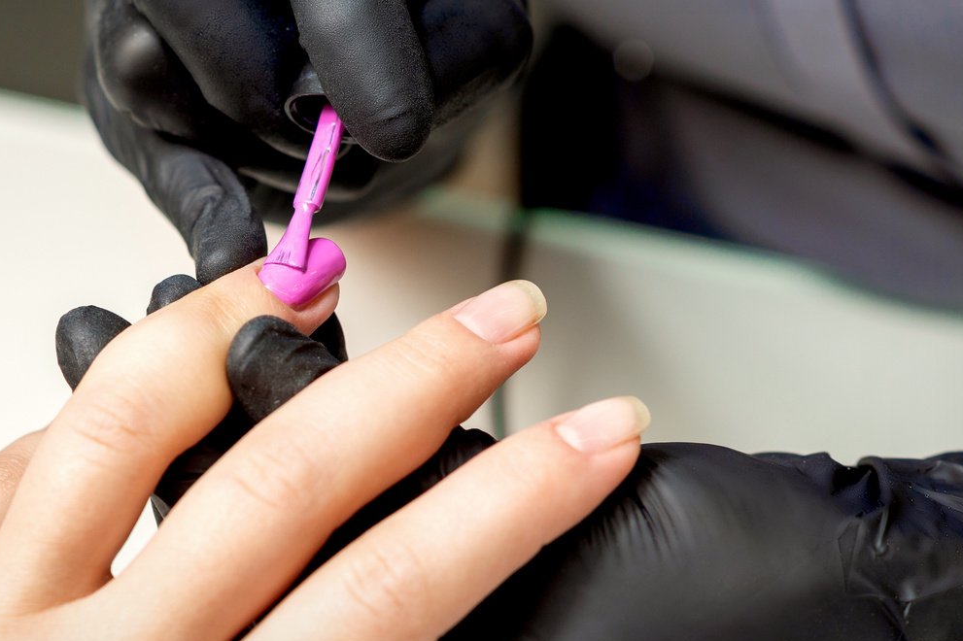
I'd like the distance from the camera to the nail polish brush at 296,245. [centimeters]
Roughly 18.8 centimeters
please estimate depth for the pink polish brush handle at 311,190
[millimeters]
Roughly 203 millimeters
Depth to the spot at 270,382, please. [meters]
Roughly 0.169 meters
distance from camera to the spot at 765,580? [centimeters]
Roughly 16.9 centimeters
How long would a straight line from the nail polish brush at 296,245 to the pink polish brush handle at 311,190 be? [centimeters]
Roughly 1.8 centimeters
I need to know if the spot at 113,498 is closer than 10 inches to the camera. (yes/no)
Yes
